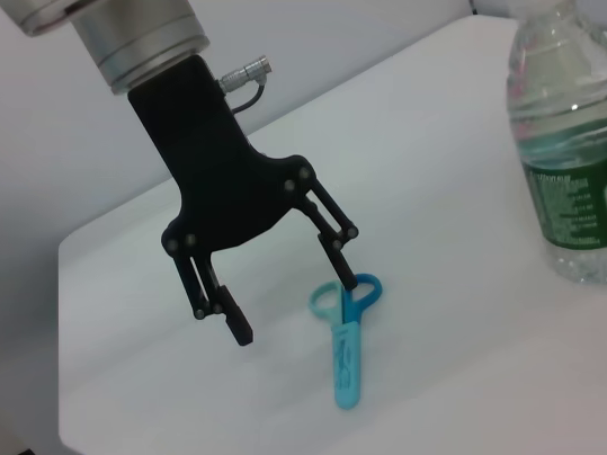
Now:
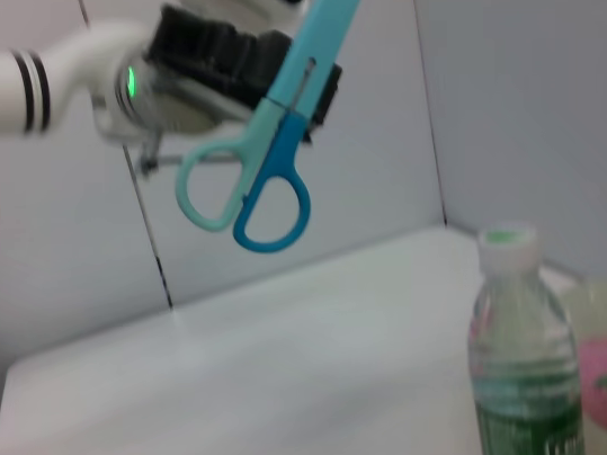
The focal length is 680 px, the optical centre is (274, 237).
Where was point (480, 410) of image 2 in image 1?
[528, 170]
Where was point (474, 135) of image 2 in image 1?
out of view
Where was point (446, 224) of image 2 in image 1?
[476, 14]
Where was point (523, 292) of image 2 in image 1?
[562, 29]
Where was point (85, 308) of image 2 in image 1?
[116, 174]
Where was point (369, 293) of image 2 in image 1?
[399, 99]
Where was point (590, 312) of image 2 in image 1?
out of view
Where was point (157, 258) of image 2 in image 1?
hidden
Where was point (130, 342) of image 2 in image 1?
[167, 199]
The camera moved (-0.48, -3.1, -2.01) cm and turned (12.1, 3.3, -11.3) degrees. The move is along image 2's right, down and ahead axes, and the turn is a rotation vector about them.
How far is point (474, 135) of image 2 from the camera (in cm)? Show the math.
Same point in image 1: out of view, so can't triangulate
Depth by eye ≈ 82.7 cm
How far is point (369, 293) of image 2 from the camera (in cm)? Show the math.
Same point in image 1: (399, 99)
Lens distortion: small
With the camera's turn undone = (399, 99) rotated by (-12.1, -3.3, 11.3) degrees = (367, 267)
Shift in y = 267 - 293 = -26 px
Pixels from centre = 267 - 237 = 30 px
Depth = (focal length × move down - pixels from centre × move ahead) / shift = (680 × (-3.1) - 30 × (-2.01)) / (-26) = (-2108 - (-60.3)) / (-26) = -2047.7 / (-26) = 78.8 cm
